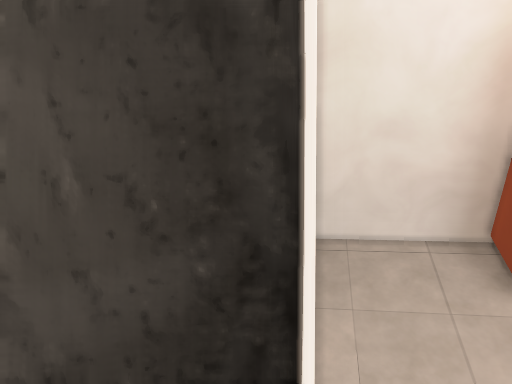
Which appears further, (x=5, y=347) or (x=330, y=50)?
(x=330, y=50)

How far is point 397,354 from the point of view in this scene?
1.686 meters

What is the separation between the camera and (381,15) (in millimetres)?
1726

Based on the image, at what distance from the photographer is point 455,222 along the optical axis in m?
2.195

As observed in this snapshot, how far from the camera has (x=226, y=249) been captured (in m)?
0.240

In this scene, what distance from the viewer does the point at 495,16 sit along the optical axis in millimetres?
1676

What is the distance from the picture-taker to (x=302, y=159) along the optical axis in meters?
1.557

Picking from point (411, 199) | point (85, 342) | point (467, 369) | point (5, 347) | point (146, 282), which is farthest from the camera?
point (411, 199)

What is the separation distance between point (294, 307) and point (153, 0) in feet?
3.194

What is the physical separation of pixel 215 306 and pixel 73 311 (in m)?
0.132

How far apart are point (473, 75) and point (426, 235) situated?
0.865 meters

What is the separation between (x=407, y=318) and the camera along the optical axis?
1.837m

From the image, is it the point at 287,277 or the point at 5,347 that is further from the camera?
the point at 287,277

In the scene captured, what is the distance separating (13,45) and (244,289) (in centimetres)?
25.3

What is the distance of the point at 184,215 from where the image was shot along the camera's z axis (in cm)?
16.3

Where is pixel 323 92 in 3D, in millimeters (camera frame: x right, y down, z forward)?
(309, -456, 1923)

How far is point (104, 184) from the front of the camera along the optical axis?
0.332ft

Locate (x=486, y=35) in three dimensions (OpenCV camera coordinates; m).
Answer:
(0.943, -0.640, 1.716)

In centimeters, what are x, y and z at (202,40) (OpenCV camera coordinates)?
(-2.4, -6.8, 18.7)

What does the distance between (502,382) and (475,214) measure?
869 millimetres

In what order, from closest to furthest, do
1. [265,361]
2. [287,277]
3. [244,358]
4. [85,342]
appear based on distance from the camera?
[85,342] < [244,358] < [265,361] < [287,277]

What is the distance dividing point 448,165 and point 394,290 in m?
0.658

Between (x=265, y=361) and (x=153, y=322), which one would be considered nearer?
(x=153, y=322)
